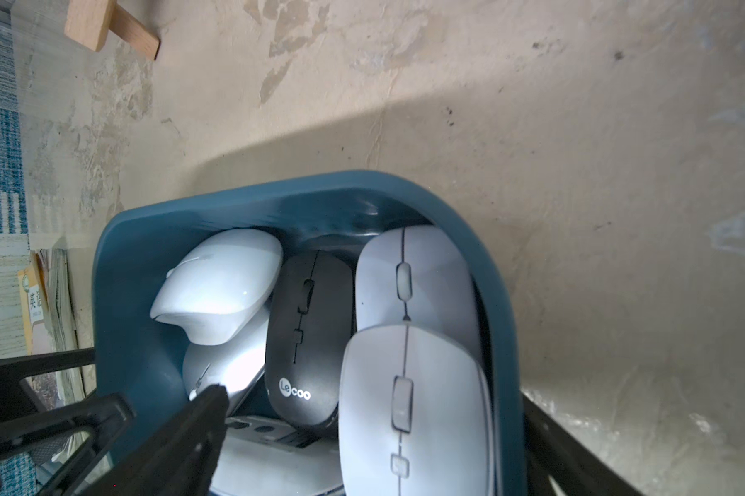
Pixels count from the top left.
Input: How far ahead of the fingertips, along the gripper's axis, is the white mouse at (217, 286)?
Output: 6.3 cm.
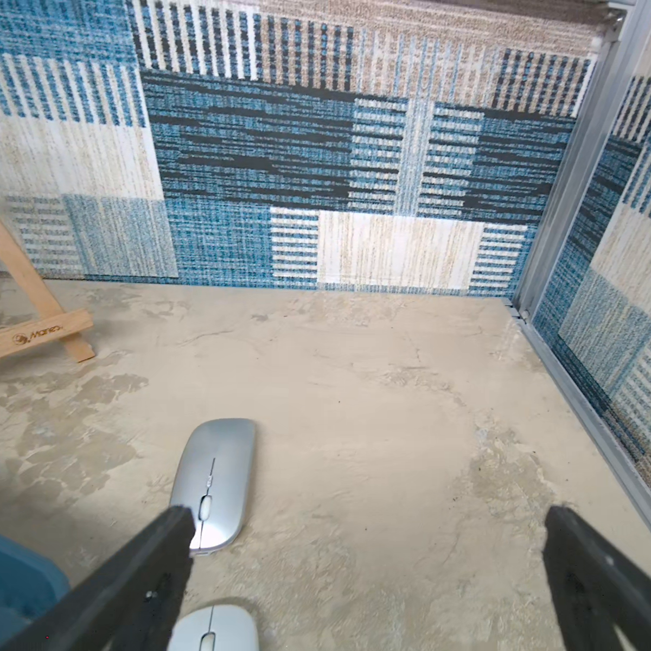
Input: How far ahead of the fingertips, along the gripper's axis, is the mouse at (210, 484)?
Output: 14.1 cm.
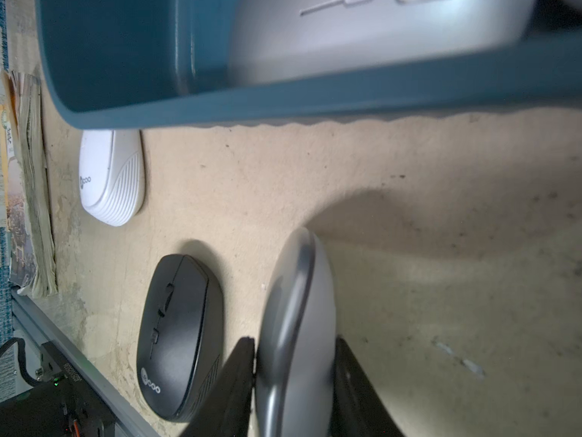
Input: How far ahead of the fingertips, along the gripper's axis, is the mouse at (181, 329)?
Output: 3.7 cm.
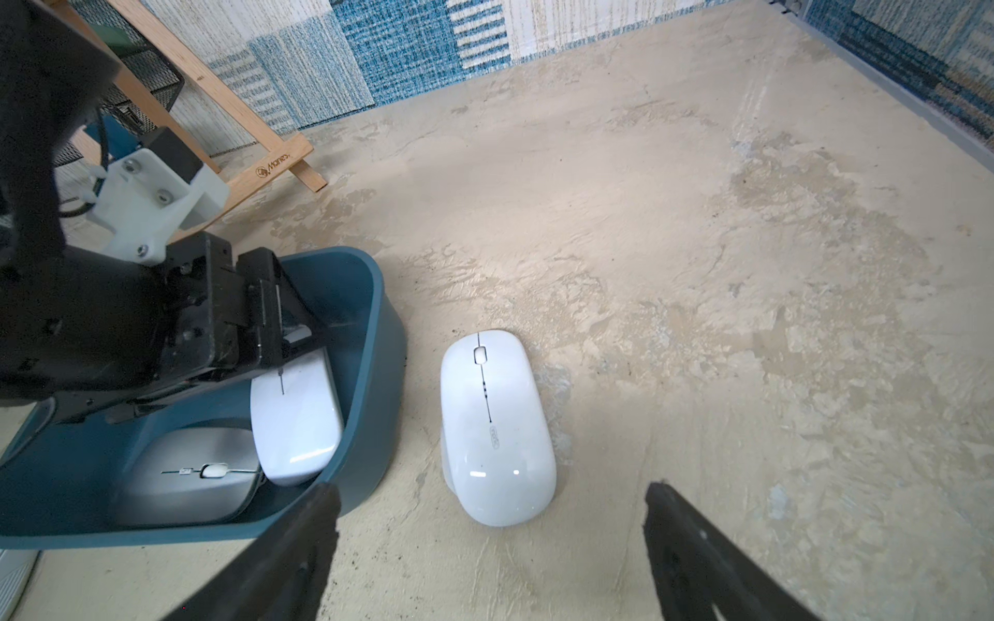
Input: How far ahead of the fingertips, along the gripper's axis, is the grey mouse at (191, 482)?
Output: 8.8 cm.
